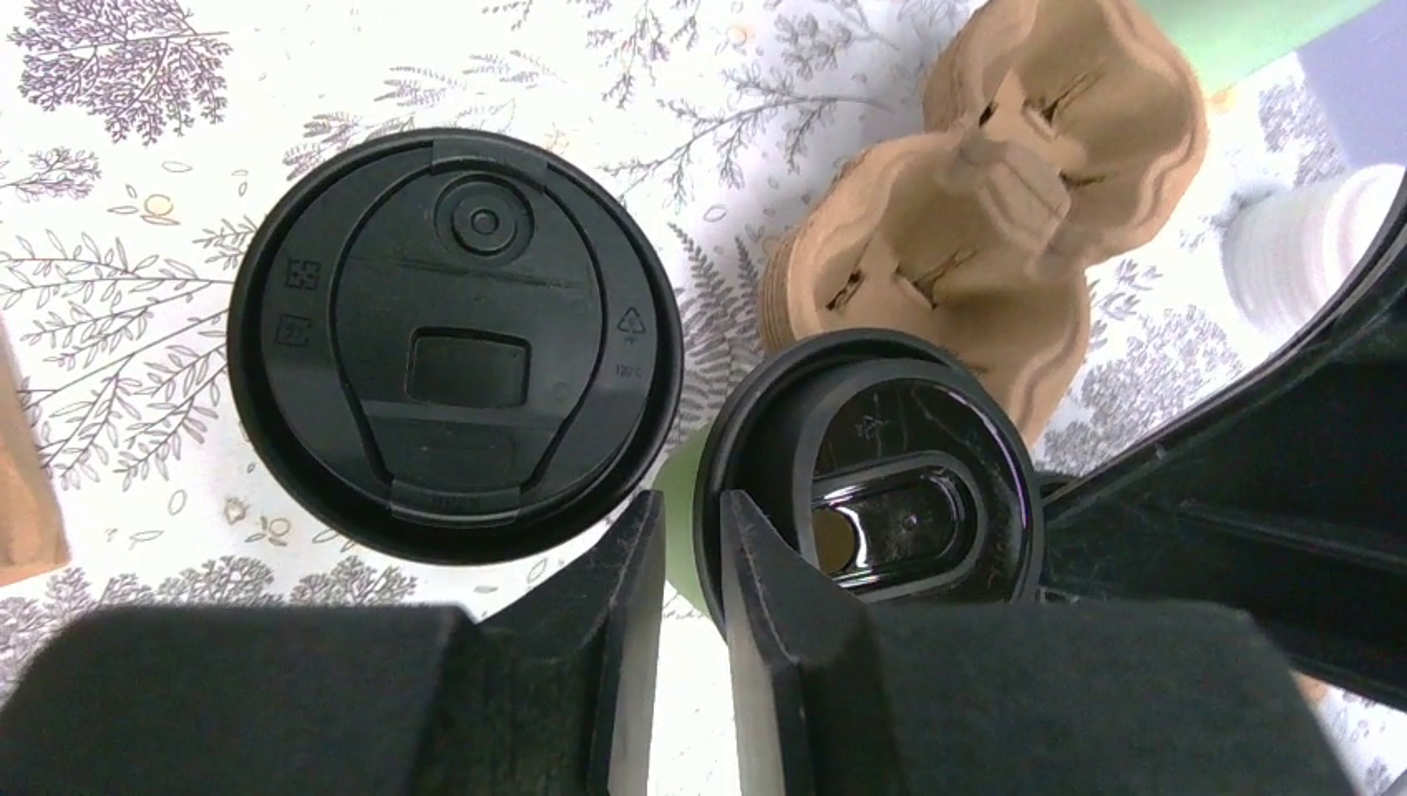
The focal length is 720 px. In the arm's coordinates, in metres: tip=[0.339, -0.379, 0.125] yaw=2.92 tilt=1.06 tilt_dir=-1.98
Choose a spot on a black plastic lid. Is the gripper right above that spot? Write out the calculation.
Black plastic lid: pixel (457, 349)
Going straight down, the gripper lands at: (694, 496)
Gap right in the picture ≈ -0.049 m
Gap up in the picture ≈ 0.026 m
Picture right, in the arm's axes = (cos(yaw), sin(yaw)) = (cos(2.92), sin(2.92)) = (-0.976, 0.220)
Picture up, in the arm's axes = (-sin(yaw), cos(yaw)) = (-0.220, -0.976)
Move = gap right × picture right + gap up × picture up = -0.049 × (-0.976, 0.220) + 0.026 × (-0.220, -0.976) = (0.042, -0.036) m
New position = tip + move = (0.339, -0.379) + (0.042, -0.036) = (0.381, -0.415) m
Length of the move = √(0.042² + (-0.036)²) = 0.055 m
Lined up (within 0.02 m)? 0.055 ≥ 0.02, so no
